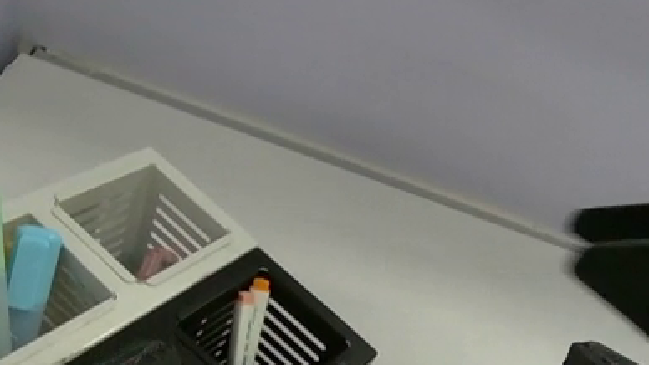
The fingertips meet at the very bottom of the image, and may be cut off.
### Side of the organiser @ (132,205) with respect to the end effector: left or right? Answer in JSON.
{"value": "left"}

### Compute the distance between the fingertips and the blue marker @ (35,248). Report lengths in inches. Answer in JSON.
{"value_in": 11.0}

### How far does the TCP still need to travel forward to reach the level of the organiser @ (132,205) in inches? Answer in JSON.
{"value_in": 9.7}

